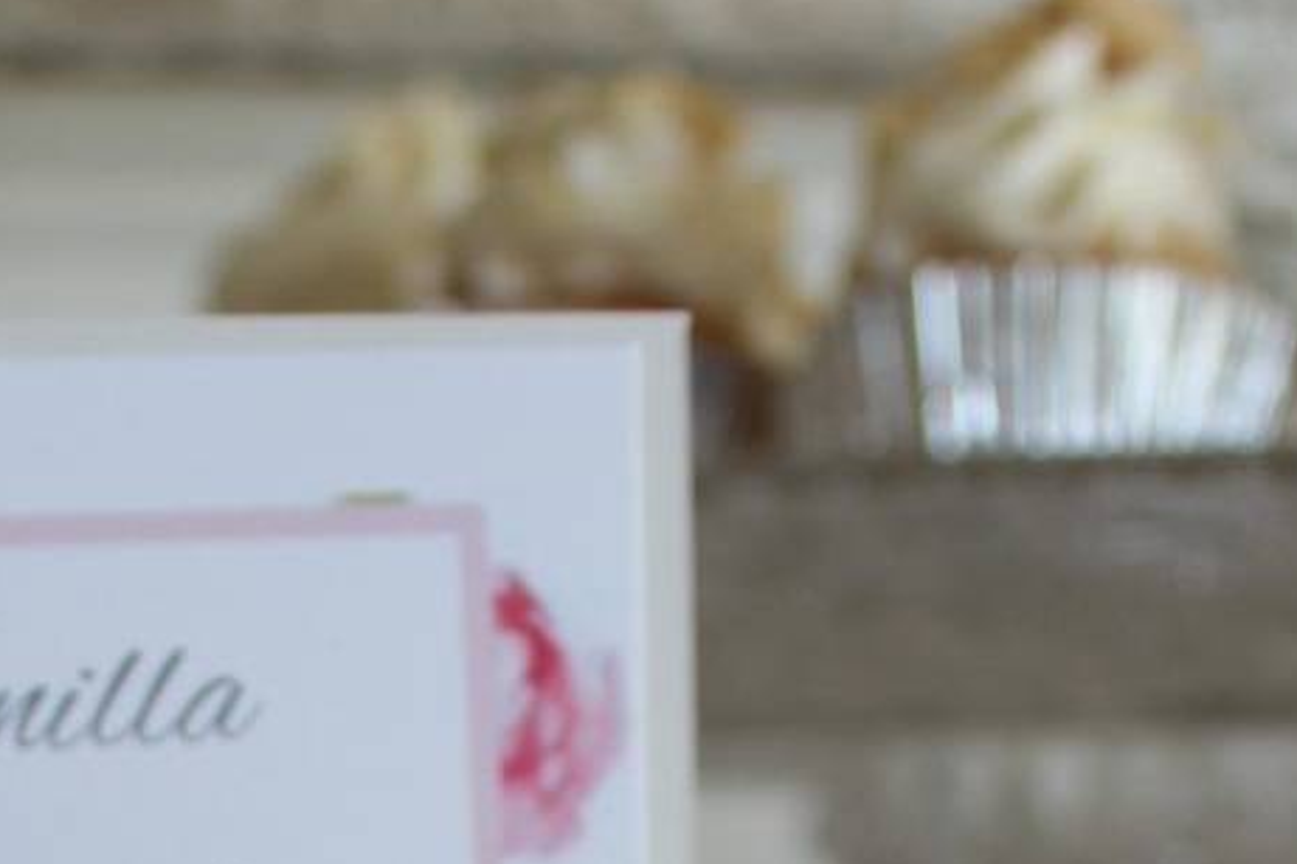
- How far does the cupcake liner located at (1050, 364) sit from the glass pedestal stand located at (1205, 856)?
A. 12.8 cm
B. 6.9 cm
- B
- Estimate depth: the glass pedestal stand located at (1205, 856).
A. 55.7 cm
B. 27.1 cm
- A
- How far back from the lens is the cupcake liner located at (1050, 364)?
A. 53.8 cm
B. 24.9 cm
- A
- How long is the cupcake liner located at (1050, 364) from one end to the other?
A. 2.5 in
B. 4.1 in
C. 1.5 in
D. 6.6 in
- A
